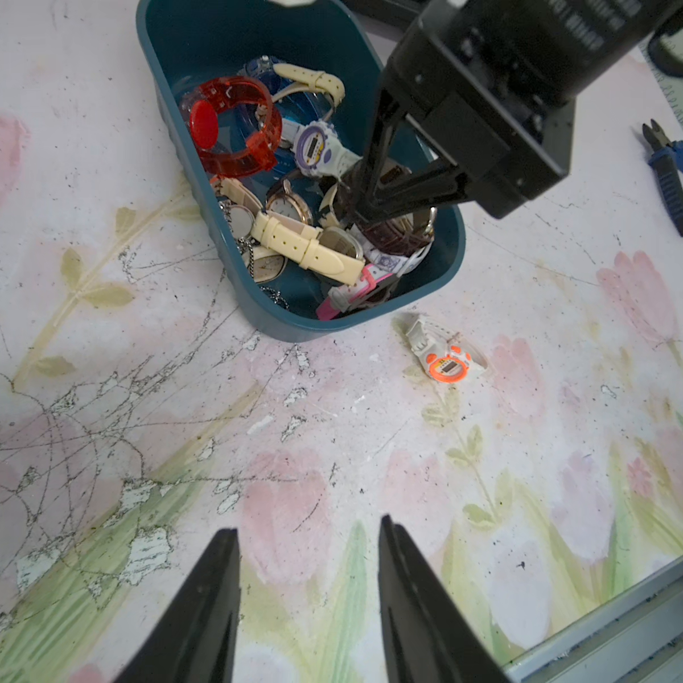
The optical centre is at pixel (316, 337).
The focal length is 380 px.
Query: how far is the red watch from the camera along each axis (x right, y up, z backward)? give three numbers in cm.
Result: (-6.5, 15.7, -27.2)
